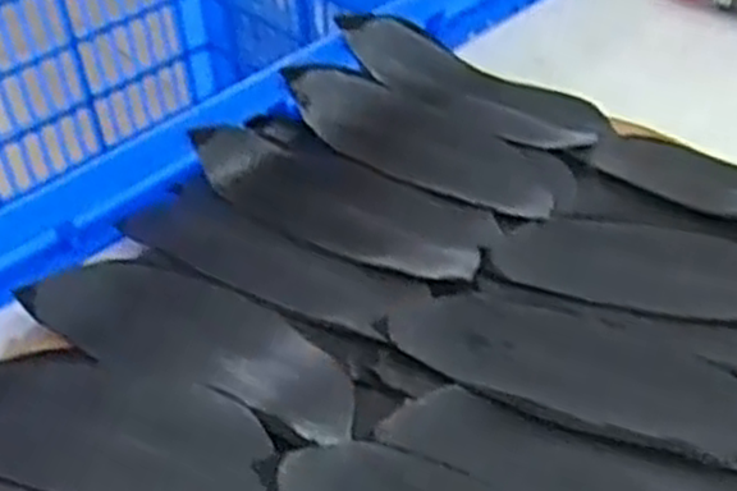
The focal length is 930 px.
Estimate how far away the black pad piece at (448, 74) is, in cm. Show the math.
Edges: (335, 21), (596, 139)
Physical size ≈ 13.7 cm
Apparent size = √((596 − 335)² + (139 − 21)²) = 286 px
Distance = focal length × physical size / apparent size = 930 × 13.7 / 286 = 44.5 cm
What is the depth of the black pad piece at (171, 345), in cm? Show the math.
Edges: (23, 290), (354, 415)
Physical size ≈ 12.6 cm
Apparent size = √((354 − 23)² + (415 − 290)²) = 354 px
Distance = focal length × physical size / apparent size = 930 × 12.6 / 354 = 33.1 cm
